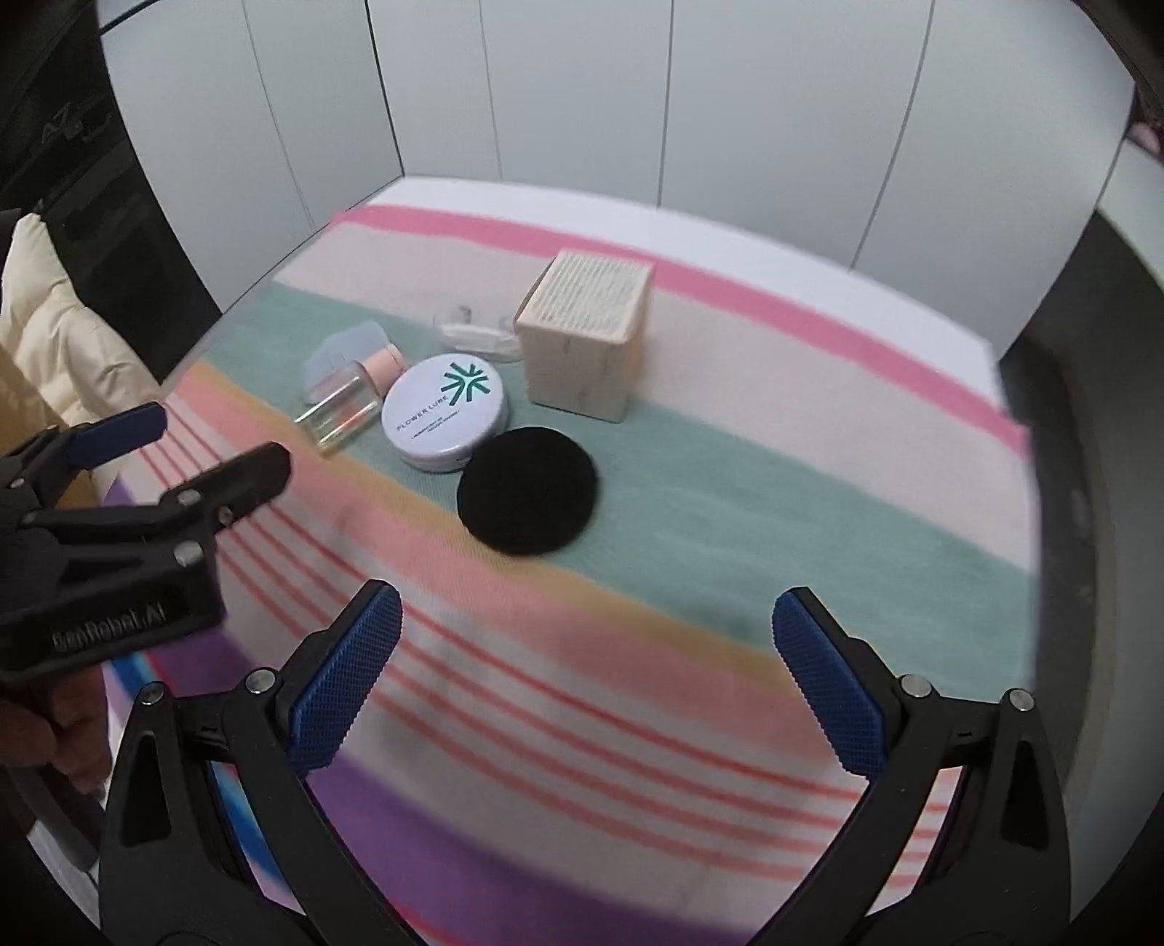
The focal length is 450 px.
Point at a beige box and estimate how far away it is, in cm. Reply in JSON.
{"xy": [580, 323], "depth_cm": 15.8}
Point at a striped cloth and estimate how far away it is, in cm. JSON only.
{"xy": [583, 746], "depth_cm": 13.0}
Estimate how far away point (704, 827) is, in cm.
11.1
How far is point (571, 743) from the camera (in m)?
0.130
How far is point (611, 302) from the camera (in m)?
0.163
